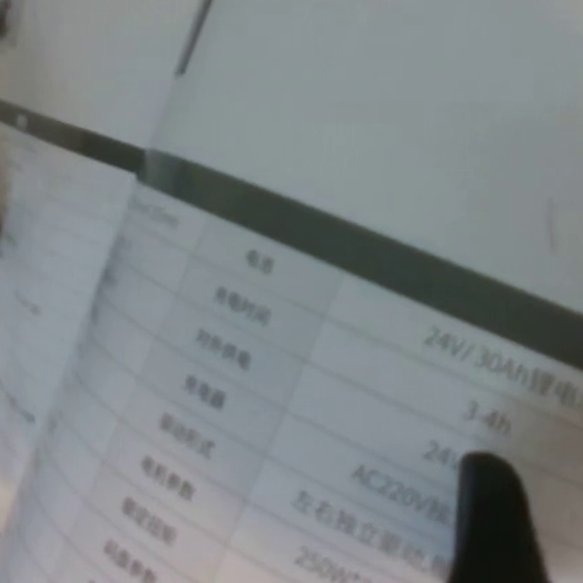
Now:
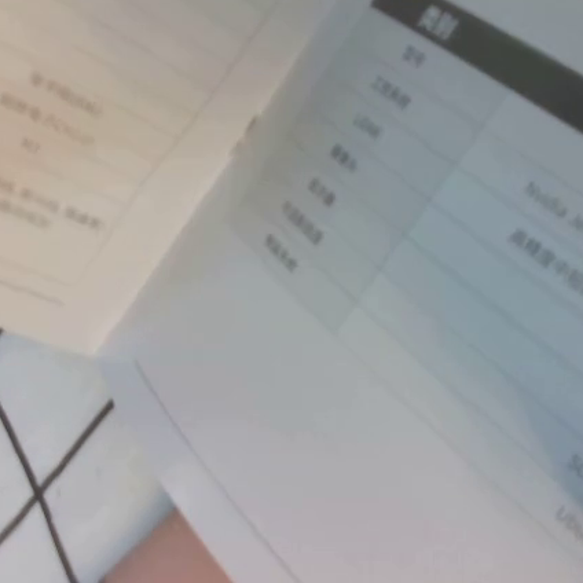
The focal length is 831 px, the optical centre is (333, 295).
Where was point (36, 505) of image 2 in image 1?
out of view
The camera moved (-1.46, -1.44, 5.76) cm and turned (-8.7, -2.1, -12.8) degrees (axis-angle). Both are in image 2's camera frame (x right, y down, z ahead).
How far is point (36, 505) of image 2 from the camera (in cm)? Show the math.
In image 1: out of view, so can't triangulate
Depth ~ 23.6 cm
